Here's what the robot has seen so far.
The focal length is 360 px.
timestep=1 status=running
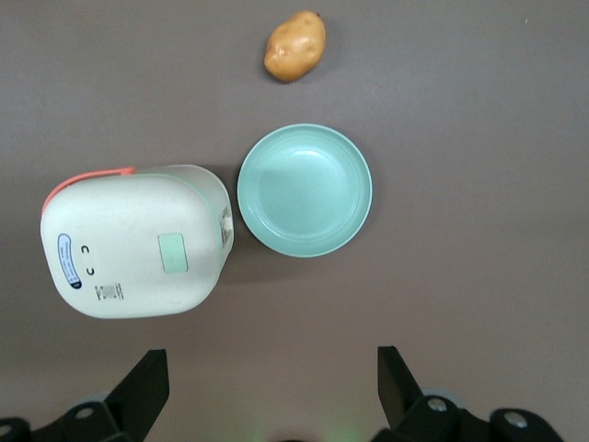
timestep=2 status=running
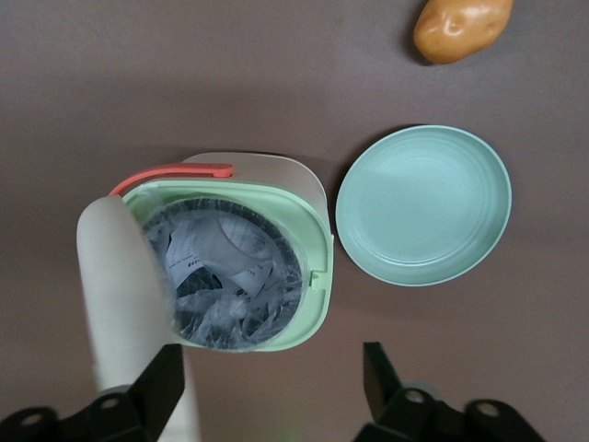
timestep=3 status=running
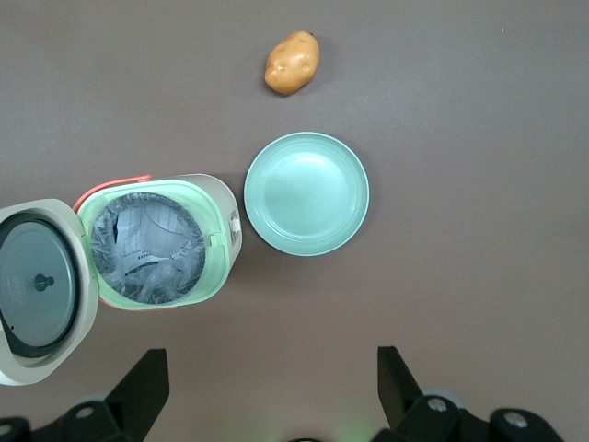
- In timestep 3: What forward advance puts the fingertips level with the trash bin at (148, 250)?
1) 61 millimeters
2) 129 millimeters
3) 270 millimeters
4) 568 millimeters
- 3) 270 millimeters
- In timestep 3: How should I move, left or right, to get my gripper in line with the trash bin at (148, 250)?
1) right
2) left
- 2) left
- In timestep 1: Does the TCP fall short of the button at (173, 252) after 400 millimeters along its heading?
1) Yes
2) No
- 2) No
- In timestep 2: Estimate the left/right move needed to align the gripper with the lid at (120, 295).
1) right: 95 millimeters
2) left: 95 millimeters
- 2) left: 95 millimeters
